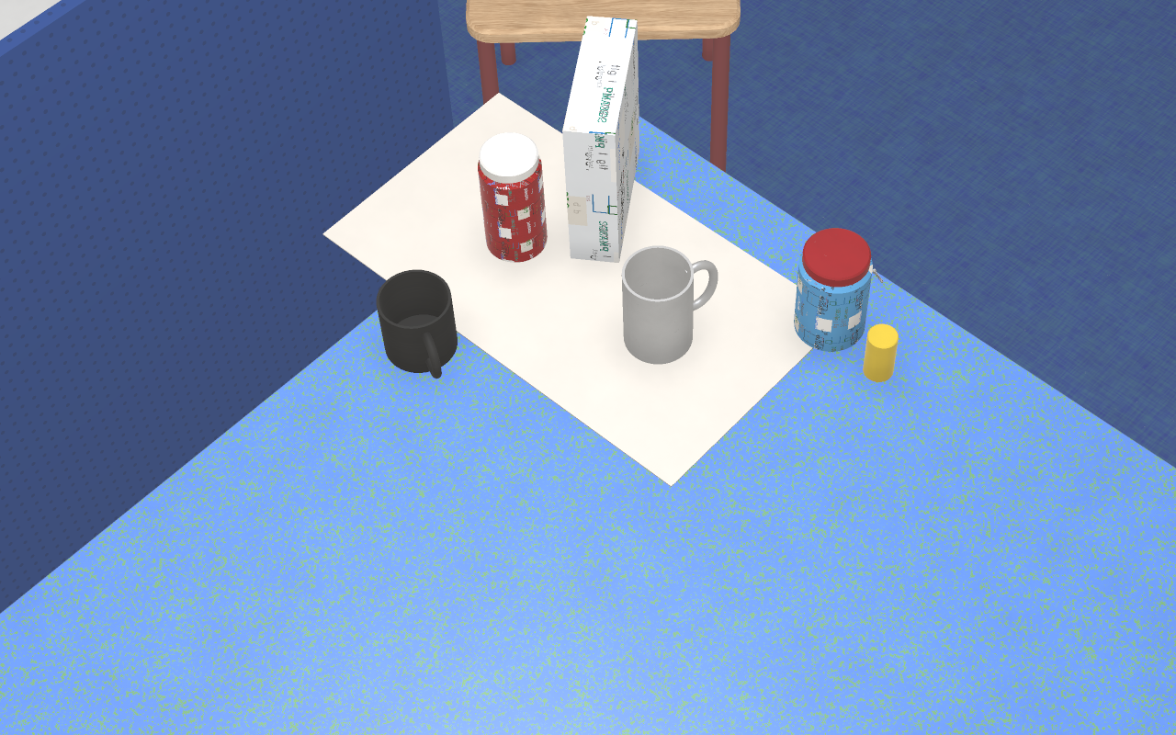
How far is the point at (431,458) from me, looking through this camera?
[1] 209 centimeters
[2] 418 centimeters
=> 1
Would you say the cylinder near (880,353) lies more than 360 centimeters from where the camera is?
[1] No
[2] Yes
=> 1
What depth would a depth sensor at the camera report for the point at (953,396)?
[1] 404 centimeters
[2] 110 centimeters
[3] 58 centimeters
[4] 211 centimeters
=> 4
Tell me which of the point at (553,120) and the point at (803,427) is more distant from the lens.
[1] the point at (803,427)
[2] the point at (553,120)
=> 2
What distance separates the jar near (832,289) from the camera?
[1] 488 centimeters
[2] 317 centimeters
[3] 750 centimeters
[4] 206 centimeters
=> 4
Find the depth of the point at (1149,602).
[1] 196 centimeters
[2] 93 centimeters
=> 1
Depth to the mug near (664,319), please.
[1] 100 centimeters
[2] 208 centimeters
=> 2
